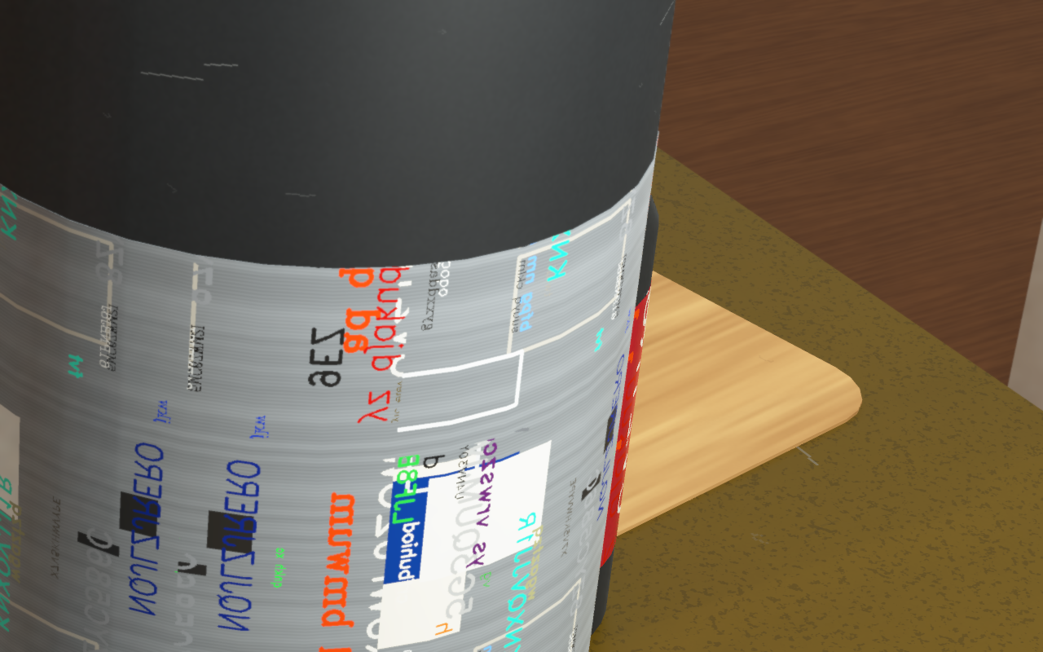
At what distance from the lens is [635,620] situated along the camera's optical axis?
54.0cm

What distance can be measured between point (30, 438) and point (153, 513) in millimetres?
18

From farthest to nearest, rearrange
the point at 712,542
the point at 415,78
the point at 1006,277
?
the point at 1006,277 → the point at 712,542 → the point at 415,78

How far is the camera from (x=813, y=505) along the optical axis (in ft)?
1.908

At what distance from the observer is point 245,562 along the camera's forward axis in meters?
0.338

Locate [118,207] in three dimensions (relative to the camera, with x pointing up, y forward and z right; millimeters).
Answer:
(13, 320, -44)

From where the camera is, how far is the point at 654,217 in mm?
501

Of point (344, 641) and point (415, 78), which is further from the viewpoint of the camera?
point (344, 641)

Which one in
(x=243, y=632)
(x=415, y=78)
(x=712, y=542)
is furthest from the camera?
(x=712, y=542)

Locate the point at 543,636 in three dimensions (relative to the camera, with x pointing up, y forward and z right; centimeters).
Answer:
(-3.9, 36.6, 0.3)

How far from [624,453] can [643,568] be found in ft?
0.143

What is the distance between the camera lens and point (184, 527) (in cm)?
33.7

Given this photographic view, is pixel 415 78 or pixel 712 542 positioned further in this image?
pixel 712 542

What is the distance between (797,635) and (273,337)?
0.238 meters

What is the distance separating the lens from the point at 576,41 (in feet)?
1.051

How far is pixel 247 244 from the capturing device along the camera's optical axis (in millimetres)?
318

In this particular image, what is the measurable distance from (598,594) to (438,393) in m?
0.203

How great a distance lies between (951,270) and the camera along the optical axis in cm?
216.4

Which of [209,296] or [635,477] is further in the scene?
[635,477]

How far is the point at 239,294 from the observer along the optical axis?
321 mm

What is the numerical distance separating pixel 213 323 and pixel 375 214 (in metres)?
0.022

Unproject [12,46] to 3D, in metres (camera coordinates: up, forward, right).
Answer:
(0.030, 0.320, -0.055)

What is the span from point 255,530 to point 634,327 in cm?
17.5
